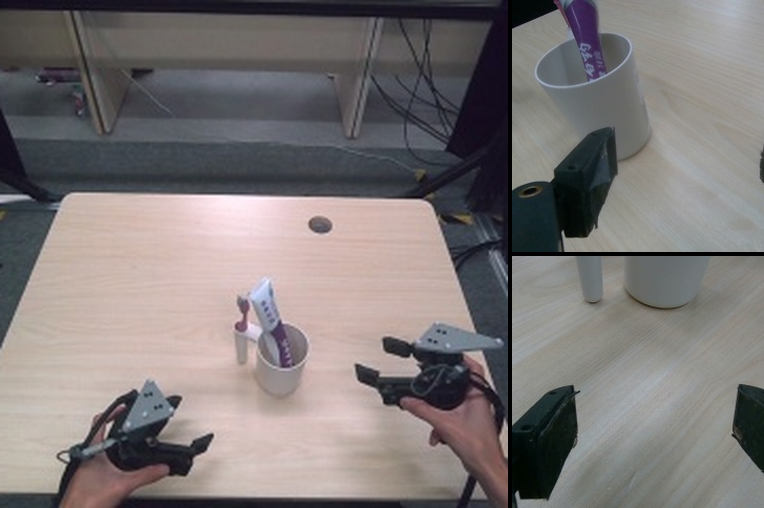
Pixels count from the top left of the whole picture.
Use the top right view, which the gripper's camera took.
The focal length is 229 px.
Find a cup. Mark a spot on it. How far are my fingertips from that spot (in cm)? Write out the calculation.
Where the fingertips would meet: pixel (686, 139), depth ≈ 11.2 cm
Cup: pixel (598, 105), depth ≈ 17.0 cm
Forward = object depth − fingertip depth = 17.0 − 11.2 = 5.8 cm
Right of the fingertips ≈ -6.1 cm
Down from the fingertips ≈ -2.2 cm
Total distance = √(forward² + right² + down²) = √(5.8² + (-6.1)² + (-2.2)²) = 8.7 cm
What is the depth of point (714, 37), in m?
0.364
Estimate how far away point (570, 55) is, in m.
0.205
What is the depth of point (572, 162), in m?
0.071
